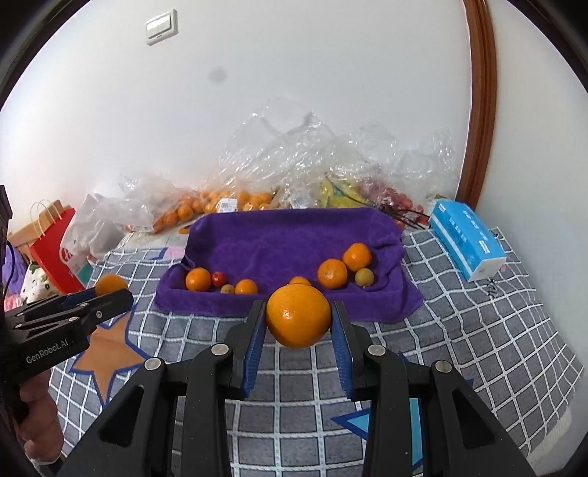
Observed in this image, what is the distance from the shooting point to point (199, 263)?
1.186ft

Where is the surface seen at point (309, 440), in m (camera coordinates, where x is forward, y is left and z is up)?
(0.163, -0.011, -0.187)

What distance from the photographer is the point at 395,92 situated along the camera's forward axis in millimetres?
398

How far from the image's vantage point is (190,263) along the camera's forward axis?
0.34 meters

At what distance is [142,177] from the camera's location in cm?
37.1

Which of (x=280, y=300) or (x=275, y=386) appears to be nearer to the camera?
(x=280, y=300)

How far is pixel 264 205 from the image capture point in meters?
0.47

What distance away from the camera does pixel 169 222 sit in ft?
1.55

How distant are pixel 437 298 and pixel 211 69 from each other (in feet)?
2.05

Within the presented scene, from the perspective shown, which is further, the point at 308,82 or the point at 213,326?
the point at 308,82

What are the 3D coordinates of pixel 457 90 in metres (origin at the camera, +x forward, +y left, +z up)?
(0.363, -0.414, 0.416)

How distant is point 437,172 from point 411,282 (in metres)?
0.30

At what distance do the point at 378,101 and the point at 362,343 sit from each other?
52.9 centimetres

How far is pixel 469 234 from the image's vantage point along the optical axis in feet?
0.97

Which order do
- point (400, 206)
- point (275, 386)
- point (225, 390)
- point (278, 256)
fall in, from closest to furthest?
point (225, 390) < point (275, 386) < point (278, 256) < point (400, 206)

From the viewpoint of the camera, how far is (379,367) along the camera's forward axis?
0.225 feet

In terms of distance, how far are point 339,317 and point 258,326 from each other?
1.47 inches

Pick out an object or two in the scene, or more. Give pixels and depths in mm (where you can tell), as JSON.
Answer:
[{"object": "blue tissue box", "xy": [467, 242], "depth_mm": 293}, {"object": "red paper bag", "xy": [55, 242]}, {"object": "grey checked blanket", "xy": [478, 330], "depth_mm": 226}, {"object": "purple towel", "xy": [287, 239], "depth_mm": 411}]
